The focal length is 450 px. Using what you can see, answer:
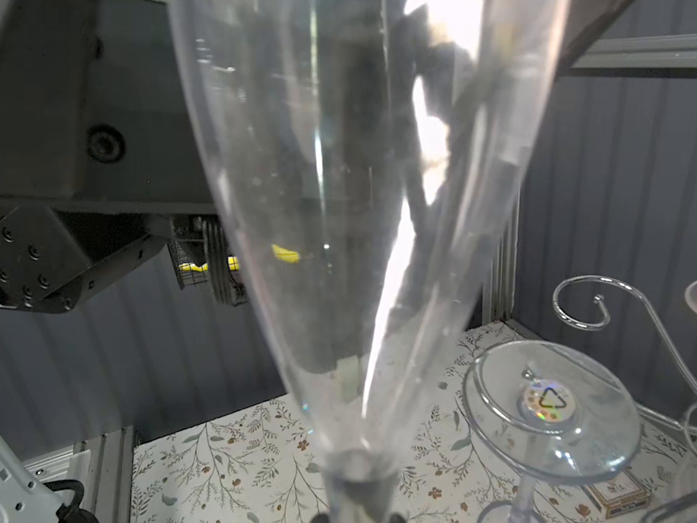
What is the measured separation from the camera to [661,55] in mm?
535

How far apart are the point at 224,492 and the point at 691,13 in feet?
2.64

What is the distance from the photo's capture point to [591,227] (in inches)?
27.79

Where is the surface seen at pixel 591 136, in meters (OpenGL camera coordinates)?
(0.369, 0.176, -0.676)

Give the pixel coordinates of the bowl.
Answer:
[368,174]

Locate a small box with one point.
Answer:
(618, 494)

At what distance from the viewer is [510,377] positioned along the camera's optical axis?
0.650ft

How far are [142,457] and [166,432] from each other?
100mm

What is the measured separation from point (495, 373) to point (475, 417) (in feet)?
0.09

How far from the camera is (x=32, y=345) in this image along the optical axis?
65.6cm

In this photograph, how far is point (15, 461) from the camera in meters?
0.40

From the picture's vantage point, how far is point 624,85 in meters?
0.61

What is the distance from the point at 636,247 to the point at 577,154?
6.46 inches

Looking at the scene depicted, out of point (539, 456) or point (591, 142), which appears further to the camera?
point (591, 142)

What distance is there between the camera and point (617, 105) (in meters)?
0.62

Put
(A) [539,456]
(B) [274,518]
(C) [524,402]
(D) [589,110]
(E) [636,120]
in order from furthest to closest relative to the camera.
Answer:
(D) [589,110] > (E) [636,120] > (B) [274,518] > (C) [524,402] > (A) [539,456]

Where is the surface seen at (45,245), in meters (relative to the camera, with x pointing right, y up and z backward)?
(-0.131, 0.006, -0.197)

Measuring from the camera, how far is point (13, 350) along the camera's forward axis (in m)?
0.65

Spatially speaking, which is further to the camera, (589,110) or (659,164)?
(589,110)
